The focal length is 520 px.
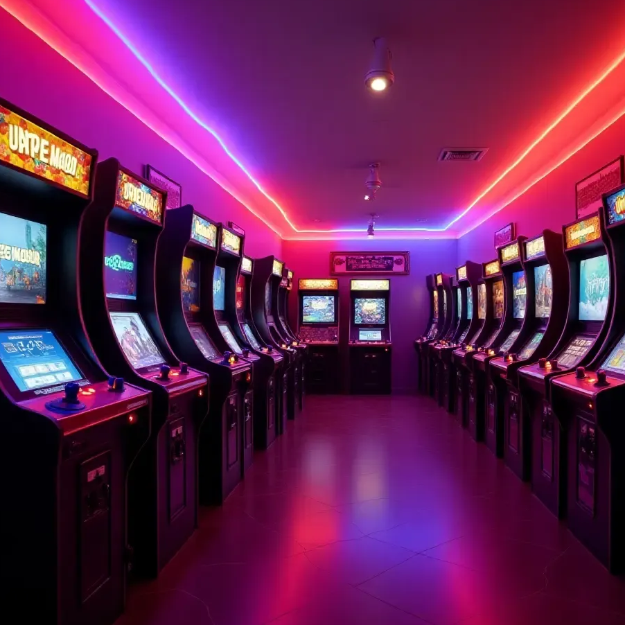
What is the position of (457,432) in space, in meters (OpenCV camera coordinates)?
(1.69, 1.40, 6.07)

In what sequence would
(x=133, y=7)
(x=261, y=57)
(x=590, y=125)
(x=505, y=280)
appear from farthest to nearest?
(x=505, y=280)
(x=590, y=125)
(x=261, y=57)
(x=133, y=7)

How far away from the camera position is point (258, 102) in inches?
167

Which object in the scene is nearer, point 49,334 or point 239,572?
point 49,334

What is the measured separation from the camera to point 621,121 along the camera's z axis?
4094 millimetres

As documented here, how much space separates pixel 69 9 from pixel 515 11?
97.8 inches

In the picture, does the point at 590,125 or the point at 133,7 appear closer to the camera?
the point at 133,7

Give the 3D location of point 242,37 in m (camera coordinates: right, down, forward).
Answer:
(-0.44, -1.71, 3.28)

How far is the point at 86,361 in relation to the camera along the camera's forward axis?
215cm

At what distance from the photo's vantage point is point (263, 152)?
544 cm

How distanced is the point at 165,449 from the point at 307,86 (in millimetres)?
2795

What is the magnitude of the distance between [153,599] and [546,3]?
144 inches

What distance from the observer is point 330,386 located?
9344 mm

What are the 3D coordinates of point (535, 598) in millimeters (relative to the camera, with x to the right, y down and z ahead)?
(1011, 1297, 2350)

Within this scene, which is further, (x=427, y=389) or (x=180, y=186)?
(x=427, y=389)

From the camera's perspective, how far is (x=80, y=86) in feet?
10.8

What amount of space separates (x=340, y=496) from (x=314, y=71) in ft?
9.98

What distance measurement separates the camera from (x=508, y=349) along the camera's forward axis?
15.8 ft

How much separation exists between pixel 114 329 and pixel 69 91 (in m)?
1.66

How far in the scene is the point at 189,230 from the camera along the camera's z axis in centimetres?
344

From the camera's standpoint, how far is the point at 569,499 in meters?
3.18

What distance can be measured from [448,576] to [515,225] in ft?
17.0

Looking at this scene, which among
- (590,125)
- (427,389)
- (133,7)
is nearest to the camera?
(133,7)
